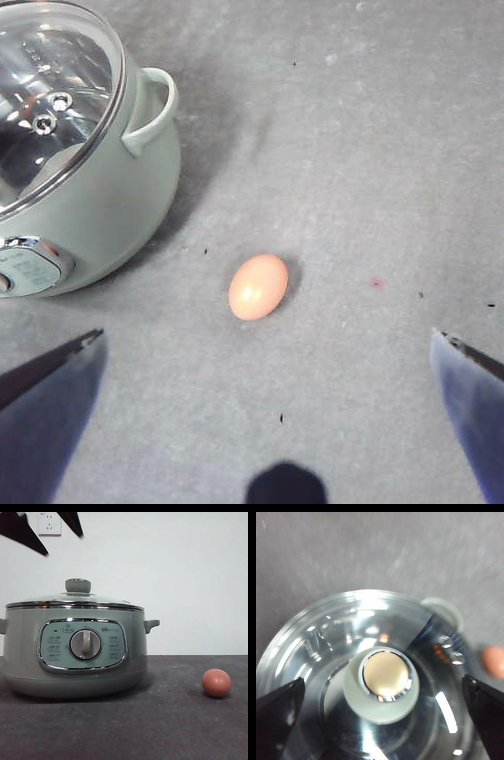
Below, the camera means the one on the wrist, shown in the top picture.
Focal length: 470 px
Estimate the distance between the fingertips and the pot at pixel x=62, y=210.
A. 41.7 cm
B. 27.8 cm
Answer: B. 27.8 cm
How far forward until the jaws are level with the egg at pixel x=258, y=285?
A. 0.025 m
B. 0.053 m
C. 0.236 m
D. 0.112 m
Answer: C. 0.236 m
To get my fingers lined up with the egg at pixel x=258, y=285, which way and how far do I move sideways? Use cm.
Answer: left: 1.8 cm
